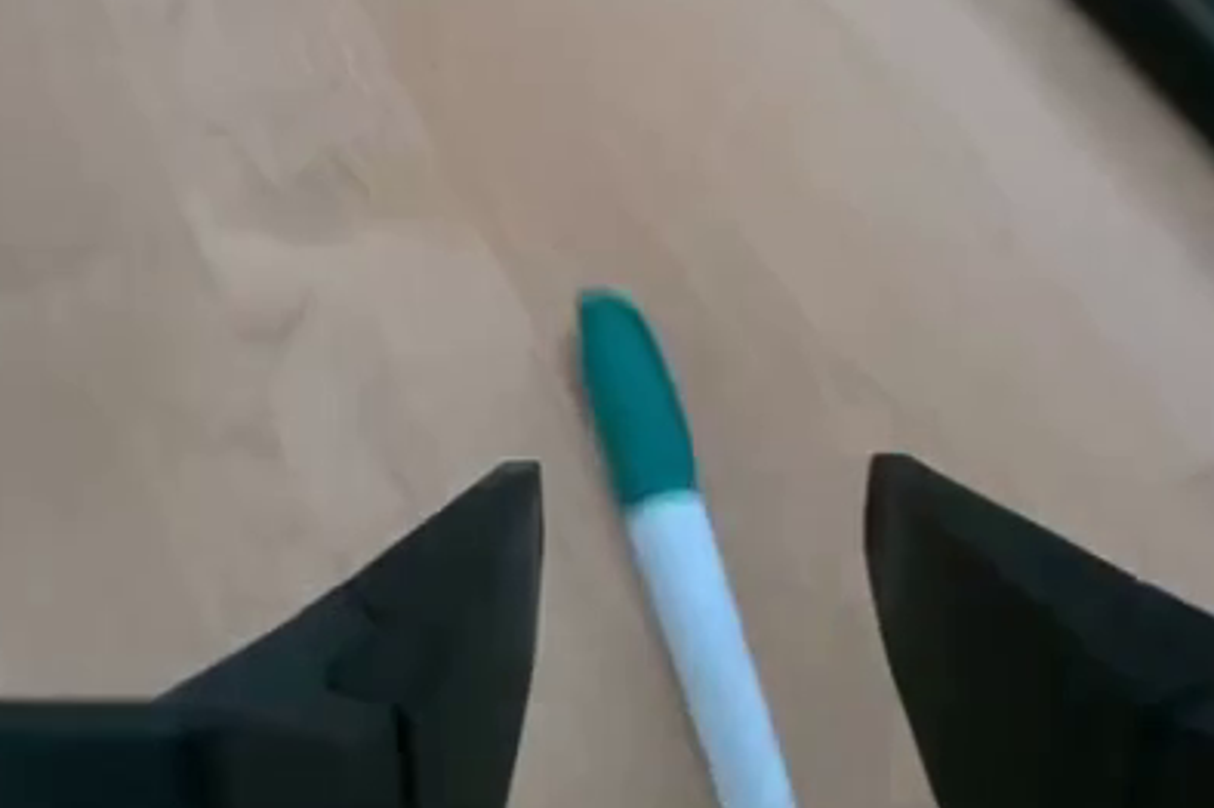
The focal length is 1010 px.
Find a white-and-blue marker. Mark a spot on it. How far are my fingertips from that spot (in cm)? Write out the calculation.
Where the fingertips would meet: at (698, 497), depth ~ 10.9 cm
White-and-blue marker: at (627, 377), depth ~ 16.8 cm
Forward = object depth - fingertip depth = 16.8 - 10.9 = 5.9 cm
Right of the fingertips ~ -0.6 cm
Down from the fingertips ~ -1.0 cm
Distance = sqrt(forward**2 + right**2 + down**2) = sqrt(5.9**2 + (-0.6)**2 + (-1.0)**2) = 6.0 cm
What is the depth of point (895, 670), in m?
0.10
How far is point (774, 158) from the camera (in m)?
0.21
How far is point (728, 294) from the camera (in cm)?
18.9
